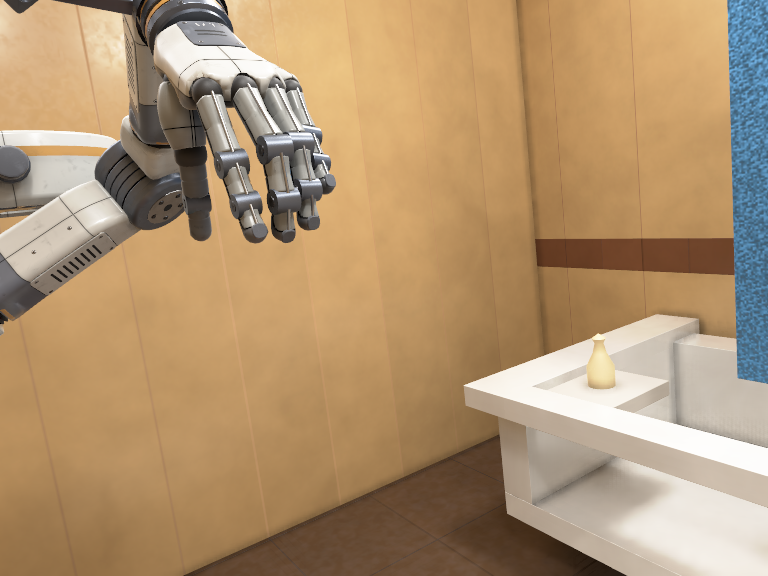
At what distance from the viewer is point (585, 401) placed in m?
1.665

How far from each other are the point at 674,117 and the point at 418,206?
1057mm

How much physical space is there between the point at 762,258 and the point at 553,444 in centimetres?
86.7

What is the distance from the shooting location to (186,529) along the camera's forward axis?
209.4 cm

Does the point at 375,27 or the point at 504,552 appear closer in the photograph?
the point at 504,552

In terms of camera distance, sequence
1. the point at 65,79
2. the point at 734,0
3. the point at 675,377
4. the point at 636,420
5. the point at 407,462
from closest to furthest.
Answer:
the point at 734,0, the point at 636,420, the point at 65,79, the point at 675,377, the point at 407,462

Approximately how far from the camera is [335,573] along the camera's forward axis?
200.8 centimetres

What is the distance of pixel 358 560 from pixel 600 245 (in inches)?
65.98

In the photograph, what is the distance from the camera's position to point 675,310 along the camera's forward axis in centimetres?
244.9

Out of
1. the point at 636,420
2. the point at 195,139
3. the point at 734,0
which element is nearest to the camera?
the point at 195,139

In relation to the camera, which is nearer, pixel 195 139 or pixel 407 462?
pixel 195 139

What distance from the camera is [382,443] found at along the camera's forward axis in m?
2.546

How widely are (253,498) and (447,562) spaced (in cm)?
75.1

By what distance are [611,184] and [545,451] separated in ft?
4.198

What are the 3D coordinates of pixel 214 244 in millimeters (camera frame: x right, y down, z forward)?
(-593, -152, 2084)

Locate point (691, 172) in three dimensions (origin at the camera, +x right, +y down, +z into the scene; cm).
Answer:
(118.2, -44.4, 228.9)

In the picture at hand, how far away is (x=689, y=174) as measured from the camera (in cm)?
229.7

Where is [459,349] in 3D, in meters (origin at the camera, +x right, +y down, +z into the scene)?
(0.350, 0.285, 2.757)

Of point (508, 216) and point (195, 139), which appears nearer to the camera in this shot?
point (195, 139)

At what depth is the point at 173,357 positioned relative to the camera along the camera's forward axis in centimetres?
203.0

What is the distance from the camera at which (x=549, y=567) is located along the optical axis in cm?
190.6

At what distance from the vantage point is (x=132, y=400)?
6.445 feet

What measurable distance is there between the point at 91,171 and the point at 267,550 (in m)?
1.845
